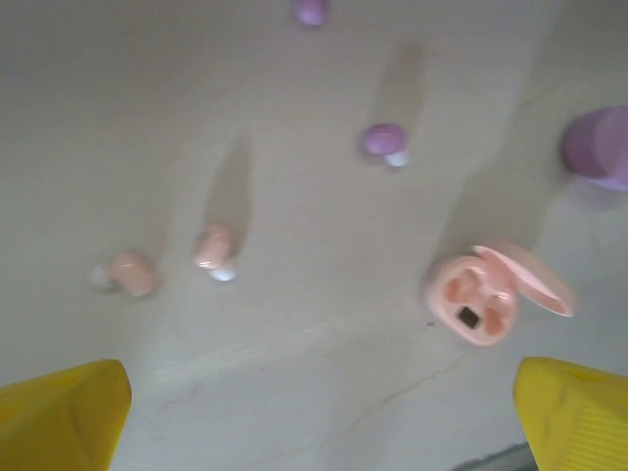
Does steering the gripper right carry it away from the pink charging case at (474, 291)? Return a boolean. -> false
For avoiding the pale pink earbud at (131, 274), which lateral direction is correct for the gripper? -> right
